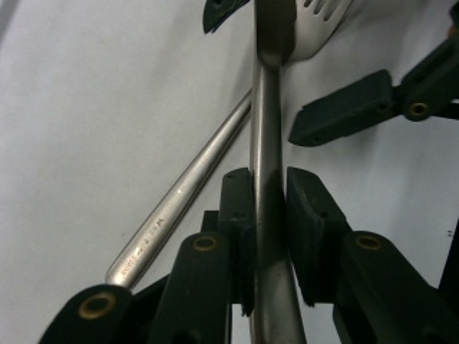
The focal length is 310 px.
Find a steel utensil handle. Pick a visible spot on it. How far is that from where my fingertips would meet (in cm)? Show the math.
Where the fingertips would meet: pixel (268, 193), depth ≈ 11.4 cm
Steel utensil handle: pixel (134, 261), depth ≈ 13.8 cm
Forward = object depth - fingertip depth = 13.8 - 11.4 = 2.4 cm
Right of the fingertips ≈ -5.7 cm
Down from the fingertips ≈ 3.2 cm
Distance = √(forward² + right² + down²) = √(2.4² + (-5.7)² + 3.2²) = 7.0 cm
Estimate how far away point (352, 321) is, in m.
0.062
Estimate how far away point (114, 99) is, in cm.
14.6
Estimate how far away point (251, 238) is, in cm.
7.0
